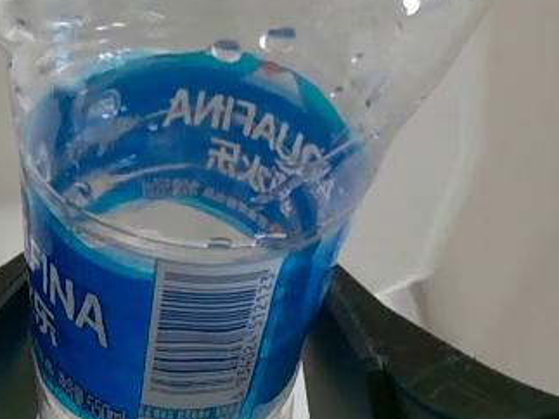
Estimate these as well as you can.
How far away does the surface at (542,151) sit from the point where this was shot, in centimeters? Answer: 78.7
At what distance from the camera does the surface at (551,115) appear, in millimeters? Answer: 753
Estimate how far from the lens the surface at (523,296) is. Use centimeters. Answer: 94.2
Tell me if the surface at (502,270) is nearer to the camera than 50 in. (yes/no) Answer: Yes
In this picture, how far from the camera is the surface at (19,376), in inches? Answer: 4.6
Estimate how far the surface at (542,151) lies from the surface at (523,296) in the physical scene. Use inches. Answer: 9.4
